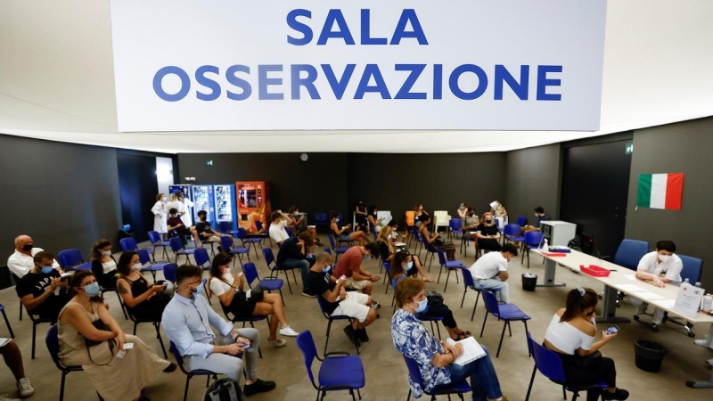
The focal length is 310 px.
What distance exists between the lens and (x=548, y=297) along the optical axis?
220 inches

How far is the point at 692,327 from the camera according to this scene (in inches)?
172

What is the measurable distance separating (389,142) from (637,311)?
5.22 meters

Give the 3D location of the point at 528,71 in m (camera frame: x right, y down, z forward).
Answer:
(0.79, -0.59, 1.41)

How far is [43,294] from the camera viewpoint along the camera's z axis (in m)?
3.62

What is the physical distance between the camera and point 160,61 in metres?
1.39

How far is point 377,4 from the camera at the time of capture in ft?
4.53

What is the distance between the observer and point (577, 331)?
257 cm

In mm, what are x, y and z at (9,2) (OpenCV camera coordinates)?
(-1862, -1064, 1641)

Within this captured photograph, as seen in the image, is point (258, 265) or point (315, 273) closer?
point (315, 273)

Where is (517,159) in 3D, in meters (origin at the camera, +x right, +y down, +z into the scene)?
(5.84, -1.47, 11.10)

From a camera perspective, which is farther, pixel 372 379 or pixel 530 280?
pixel 530 280

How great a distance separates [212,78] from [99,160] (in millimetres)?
9679

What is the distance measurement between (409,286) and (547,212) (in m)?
8.49

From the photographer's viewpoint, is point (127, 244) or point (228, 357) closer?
point (228, 357)

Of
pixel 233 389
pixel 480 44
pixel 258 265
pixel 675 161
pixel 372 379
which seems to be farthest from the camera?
pixel 258 265

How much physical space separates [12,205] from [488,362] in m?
8.96

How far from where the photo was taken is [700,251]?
522cm

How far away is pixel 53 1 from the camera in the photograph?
166 cm

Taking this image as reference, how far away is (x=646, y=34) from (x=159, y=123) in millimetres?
3146

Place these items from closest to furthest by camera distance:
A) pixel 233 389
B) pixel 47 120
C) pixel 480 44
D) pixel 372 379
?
pixel 480 44 < pixel 233 389 < pixel 372 379 < pixel 47 120

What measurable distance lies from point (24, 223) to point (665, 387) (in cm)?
1079

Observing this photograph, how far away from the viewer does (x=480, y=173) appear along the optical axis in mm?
11977
